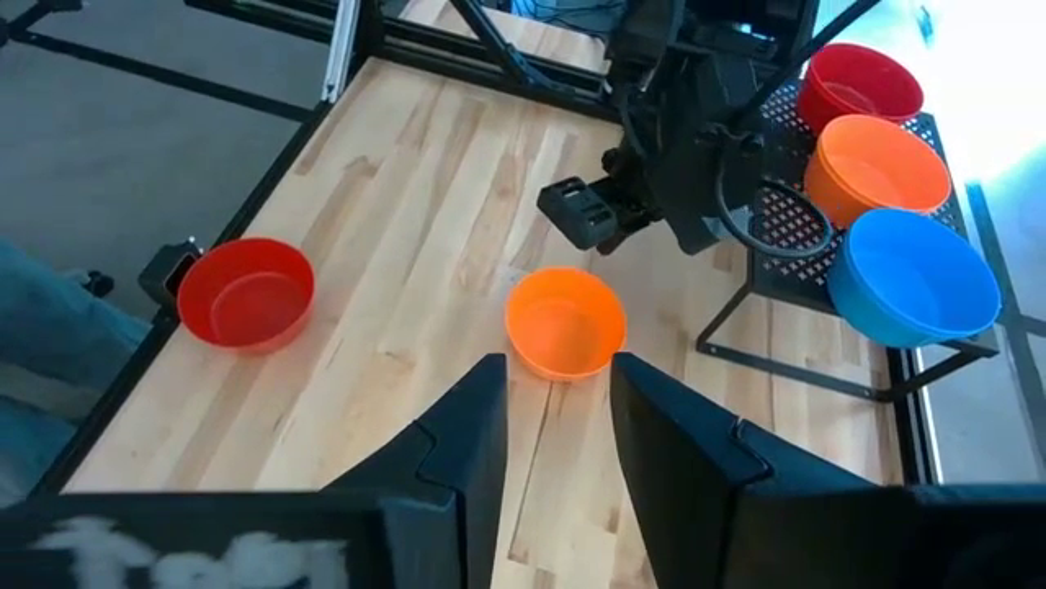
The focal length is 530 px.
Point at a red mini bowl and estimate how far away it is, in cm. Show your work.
Pixel: (249, 285)
Edges: (232, 349), (258, 238)
Apparent span = √((258 - 232)² + (349 - 238)²) = 114 px
Actual span ≈ 11.0 cm
Distance from the camera = focal length · actual span / apparent span = 530 · 11.0 / 114 = 51.1 cm
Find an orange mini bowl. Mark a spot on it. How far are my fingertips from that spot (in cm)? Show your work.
Where the fingertips would meet: at (571, 382), depth ≈ 10.9 cm
Orange mini bowl: at (564, 311), depth ≈ 56.8 cm
Ahead = object depth - fingertip depth = 56.8 - 10.9 = 45.9 cm
Right of the fingertips ≈ 3.7 cm
Down from the fingertips ≈ 0.3 cm
Distance = √(ahead² + right² + down²) = √(45.9² + 3.7² + 0.3²) = 46.0 cm
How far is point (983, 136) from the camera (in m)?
2.323
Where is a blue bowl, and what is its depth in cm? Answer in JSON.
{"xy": [912, 287], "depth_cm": 45.5}
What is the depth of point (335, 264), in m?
0.568
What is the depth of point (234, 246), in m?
0.511
